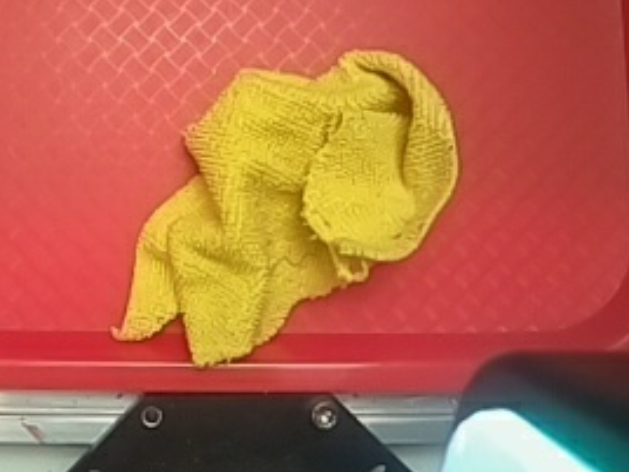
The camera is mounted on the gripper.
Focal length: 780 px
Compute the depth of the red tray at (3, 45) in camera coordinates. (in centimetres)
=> 26.3
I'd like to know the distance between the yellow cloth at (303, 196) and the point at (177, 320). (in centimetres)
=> 6.2
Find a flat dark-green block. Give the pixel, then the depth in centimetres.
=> flat dark-green block not visible
